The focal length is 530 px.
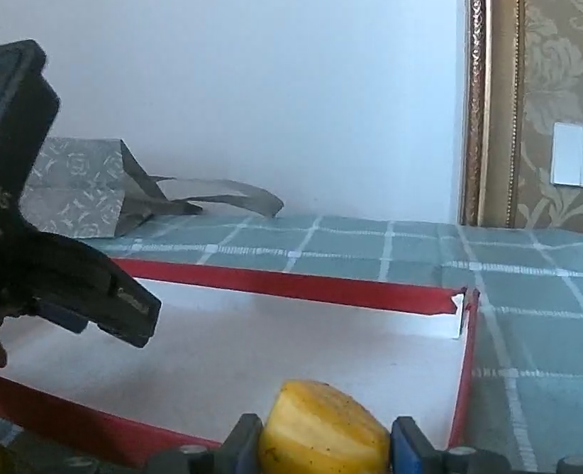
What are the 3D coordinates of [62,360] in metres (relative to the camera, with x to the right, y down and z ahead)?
(-0.152, 0.077, 0.320)

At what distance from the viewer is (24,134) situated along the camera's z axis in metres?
0.171

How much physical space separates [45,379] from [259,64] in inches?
25.21

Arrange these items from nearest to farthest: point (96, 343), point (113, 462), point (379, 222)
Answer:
1. point (113, 462)
2. point (96, 343)
3. point (379, 222)

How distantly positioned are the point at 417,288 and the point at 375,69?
1.737ft

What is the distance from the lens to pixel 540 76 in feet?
2.167

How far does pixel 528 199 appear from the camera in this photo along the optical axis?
703 millimetres

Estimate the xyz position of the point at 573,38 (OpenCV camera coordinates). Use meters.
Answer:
(0.389, -0.294, 0.638)

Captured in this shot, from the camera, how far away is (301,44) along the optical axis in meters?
0.797

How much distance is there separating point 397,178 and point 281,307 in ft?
1.621

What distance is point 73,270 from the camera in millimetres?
200

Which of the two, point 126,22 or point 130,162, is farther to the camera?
point 126,22

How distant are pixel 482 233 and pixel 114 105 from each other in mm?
641

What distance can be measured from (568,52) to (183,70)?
23.45 inches

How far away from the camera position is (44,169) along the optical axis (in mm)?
594

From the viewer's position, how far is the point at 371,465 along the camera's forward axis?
12.0 cm

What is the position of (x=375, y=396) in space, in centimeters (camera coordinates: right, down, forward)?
(4.5, 8.6, 27.7)

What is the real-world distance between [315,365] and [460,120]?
0.525m

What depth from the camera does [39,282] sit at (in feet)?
0.642

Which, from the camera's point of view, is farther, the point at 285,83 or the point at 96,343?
the point at 285,83

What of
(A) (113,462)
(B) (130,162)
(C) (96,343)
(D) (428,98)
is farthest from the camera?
(D) (428,98)

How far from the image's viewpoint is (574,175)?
2.234 ft

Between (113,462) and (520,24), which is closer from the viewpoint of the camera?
(113,462)
